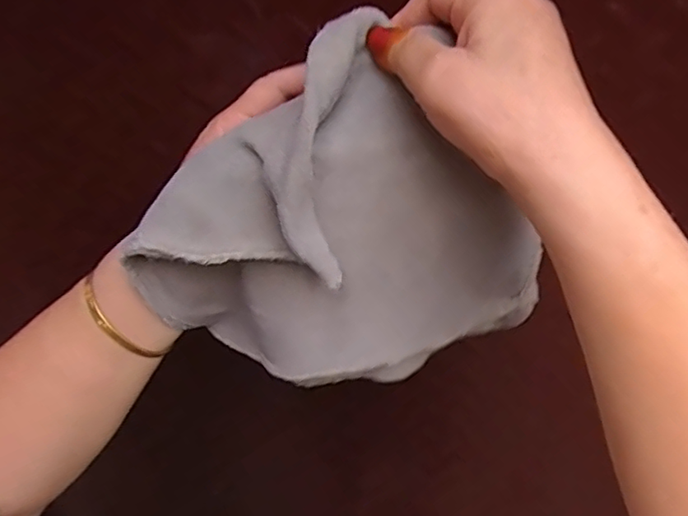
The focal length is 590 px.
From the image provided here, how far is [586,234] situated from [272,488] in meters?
0.568

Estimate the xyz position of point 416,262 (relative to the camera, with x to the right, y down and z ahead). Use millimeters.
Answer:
(38, 2, 306)

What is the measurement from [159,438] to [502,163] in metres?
0.565

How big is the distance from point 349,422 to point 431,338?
1.133 ft

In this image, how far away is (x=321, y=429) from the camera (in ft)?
2.158

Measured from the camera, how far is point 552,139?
8.52 inches

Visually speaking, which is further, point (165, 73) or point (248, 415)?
point (248, 415)

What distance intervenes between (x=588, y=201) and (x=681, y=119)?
25.8 centimetres

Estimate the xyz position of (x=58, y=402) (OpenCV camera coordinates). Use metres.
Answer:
(-0.164, 0.083, 0.346)

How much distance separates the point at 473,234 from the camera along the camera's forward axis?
303 mm

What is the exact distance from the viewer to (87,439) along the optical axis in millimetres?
366

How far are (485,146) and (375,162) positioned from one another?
0.205ft

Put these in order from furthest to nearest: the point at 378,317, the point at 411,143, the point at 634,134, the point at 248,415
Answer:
the point at 248,415, the point at 634,134, the point at 378,317, the point at 411,143

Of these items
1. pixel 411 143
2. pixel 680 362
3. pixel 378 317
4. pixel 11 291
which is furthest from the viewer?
pixel 11 291

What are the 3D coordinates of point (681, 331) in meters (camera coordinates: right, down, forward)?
(0.121, 0.026, 0.206)

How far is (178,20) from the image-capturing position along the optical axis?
39.4 centimetres

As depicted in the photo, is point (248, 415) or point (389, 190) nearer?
point (389, 190)

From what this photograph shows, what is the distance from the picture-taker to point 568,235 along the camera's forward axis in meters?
0.222

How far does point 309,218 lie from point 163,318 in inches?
4.89

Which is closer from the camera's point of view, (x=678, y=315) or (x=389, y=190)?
(x=678, y=315)

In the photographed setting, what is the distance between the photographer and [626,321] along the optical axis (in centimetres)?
21.6

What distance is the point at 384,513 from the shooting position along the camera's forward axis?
69.9 cm

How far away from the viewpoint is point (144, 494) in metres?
0.691
